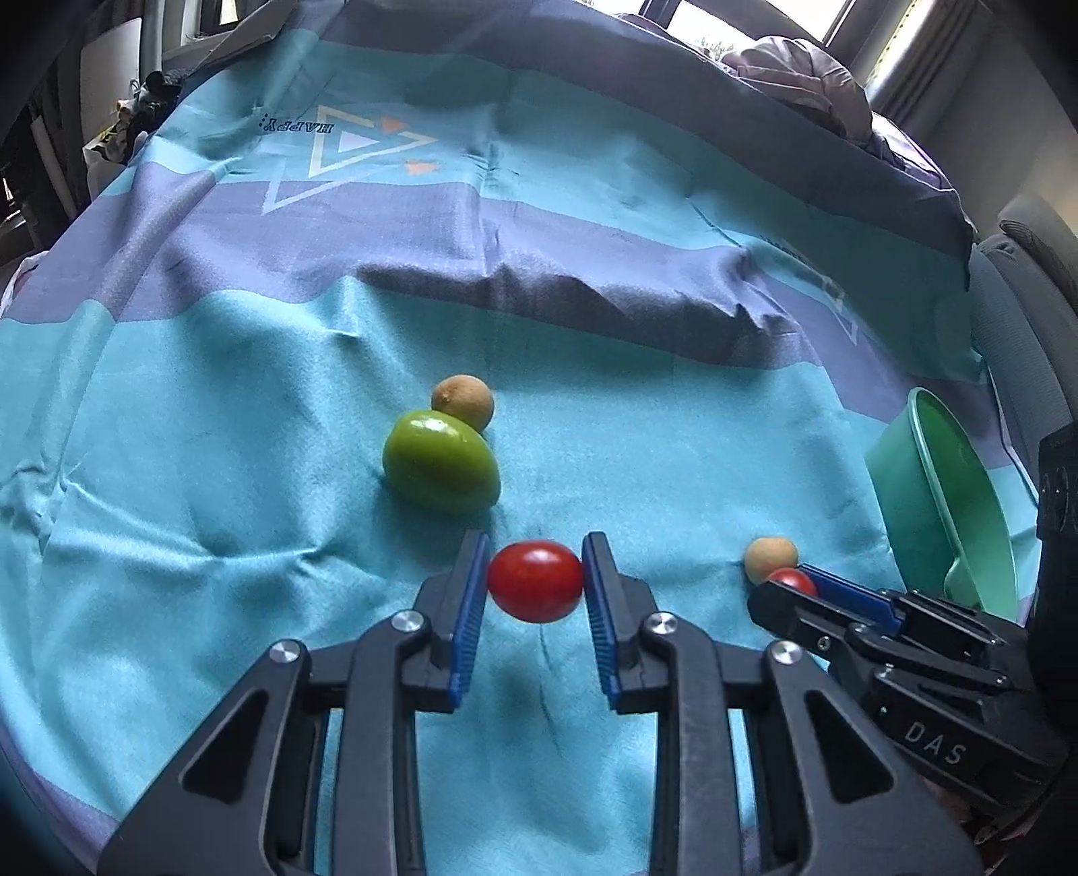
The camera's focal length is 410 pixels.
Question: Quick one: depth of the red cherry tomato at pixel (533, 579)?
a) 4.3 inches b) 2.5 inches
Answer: a

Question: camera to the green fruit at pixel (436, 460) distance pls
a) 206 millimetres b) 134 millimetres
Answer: b

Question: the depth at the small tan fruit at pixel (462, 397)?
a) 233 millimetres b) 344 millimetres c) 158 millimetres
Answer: c

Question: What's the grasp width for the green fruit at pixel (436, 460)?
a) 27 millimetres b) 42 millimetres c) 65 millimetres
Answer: b

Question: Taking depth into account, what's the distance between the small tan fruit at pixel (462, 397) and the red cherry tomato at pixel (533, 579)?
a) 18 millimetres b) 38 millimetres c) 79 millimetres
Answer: c

